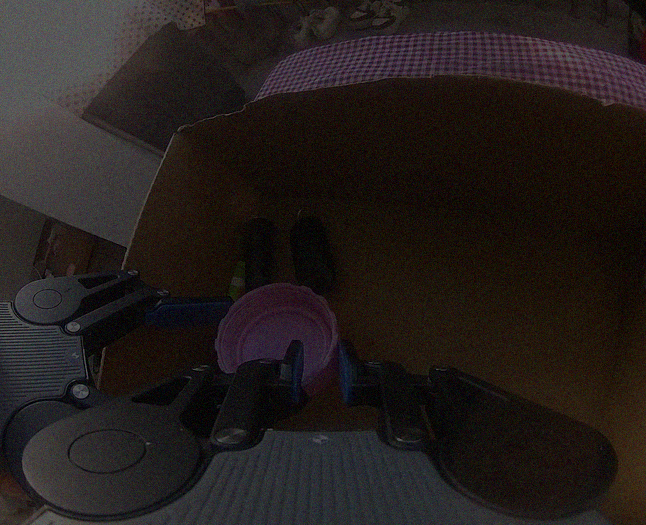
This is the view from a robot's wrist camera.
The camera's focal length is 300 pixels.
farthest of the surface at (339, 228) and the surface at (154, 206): The surface at (339, 228)
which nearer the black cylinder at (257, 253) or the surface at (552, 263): The surface at (552, 263)
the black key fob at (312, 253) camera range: 218 mm
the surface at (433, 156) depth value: 146 mm
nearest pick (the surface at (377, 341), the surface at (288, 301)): The surface at (288, 301)
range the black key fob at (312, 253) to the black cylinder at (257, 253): 51 mm
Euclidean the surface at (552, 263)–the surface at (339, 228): 153 mm
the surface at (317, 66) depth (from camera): 314 mm
